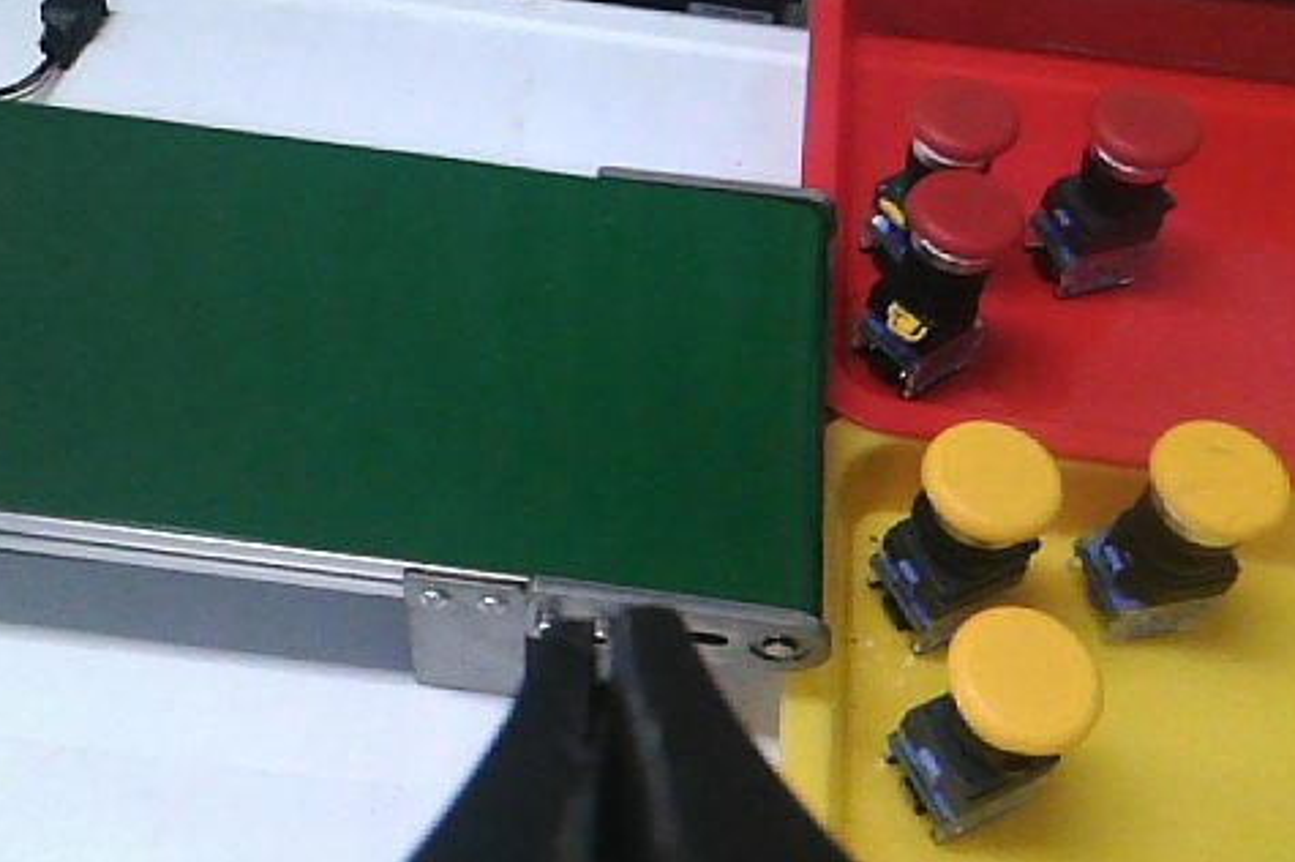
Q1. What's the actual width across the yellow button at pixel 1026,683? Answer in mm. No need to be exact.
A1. roughly 37 mm

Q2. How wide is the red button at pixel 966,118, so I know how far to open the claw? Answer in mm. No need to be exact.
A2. roughly 36 mm

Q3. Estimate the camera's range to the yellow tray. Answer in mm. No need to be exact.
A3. roughly 383 mm

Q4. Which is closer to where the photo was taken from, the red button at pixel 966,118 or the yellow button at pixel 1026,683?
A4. the yellow button

